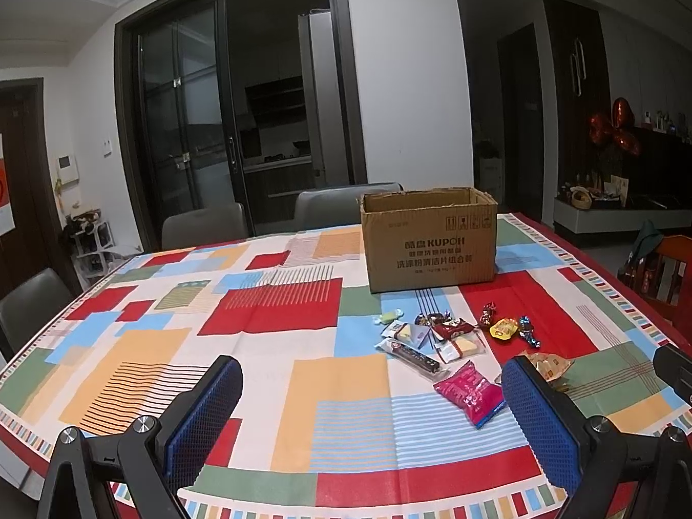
(1) Which way should a virtual pan shift the view, right or left, so that the red wrapper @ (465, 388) drifts toward the edge?
[a] right [b] left
Solution: [b] left
(2) Which side edge of the frame is the red wrapper farthest from: right or left?
[a] right [b] left
Solution: [b] left
